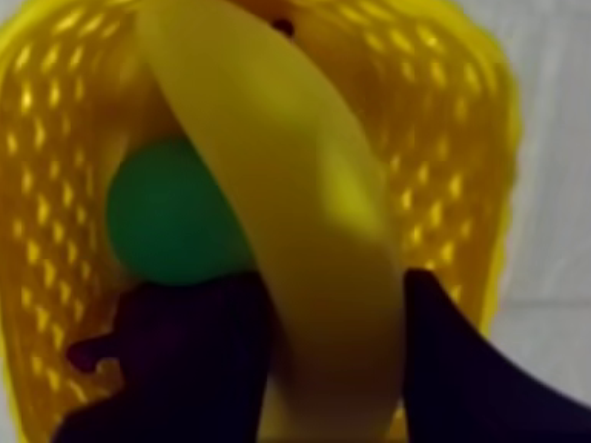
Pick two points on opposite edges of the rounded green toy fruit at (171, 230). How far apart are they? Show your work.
Physical span ≈ 5.6 cm
Edge pixels: (133, 153), (197, 281)
Apparent span = √((197 − 133)² + (281 − 153)²) = 143 px
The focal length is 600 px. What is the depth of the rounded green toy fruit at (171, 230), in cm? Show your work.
Depth = focal length × physical span ÷ apparent span = 600 × 5.6 ÷ 143 = 23.5 cm
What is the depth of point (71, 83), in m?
0.20
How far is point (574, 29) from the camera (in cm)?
30.6
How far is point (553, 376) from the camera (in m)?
0.36
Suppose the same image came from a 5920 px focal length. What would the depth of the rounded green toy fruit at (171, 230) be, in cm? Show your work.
Depth = focal length × physical span ÷ apparent span = 5920 × 5.6 ÷ 143 = 231.8 cm
